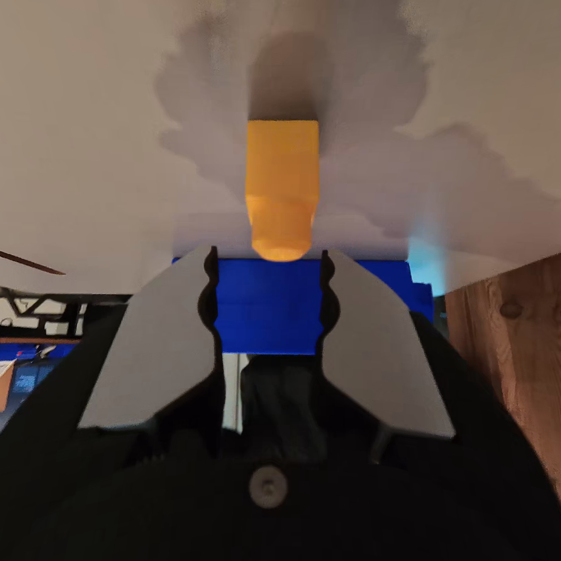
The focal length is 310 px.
From where this photo was taken, how far away is the point at (461, 10) in metres? Leave out the unit. Answer: 0.093
How far from the camera would you say the point at (220, 294) is in metres? Leave out the unit. Answer: 0.330
am i right that the point at (61, 185) is further from camera than the point at (63, 216) Answer: No
What depth does the camera see the point at (95, 424) at in metres? Leave out the unit. Answer: 0.061
Taking depth into account, what's the distance between the point at (469, 28) and the point at (507, 241) in metres? Leave out the unit. Answer: 0.245
